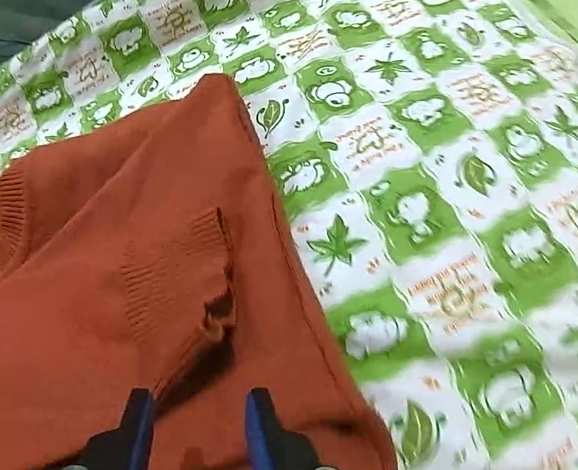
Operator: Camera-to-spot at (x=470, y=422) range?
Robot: Roughly 5.2 inches.
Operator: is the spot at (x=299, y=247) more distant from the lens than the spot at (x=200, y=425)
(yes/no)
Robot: Yes.
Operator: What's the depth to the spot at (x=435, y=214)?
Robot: Estimated at 7.3 inches.
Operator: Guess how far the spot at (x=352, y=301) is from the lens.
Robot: It's roughly 6.9 inches from the lens.
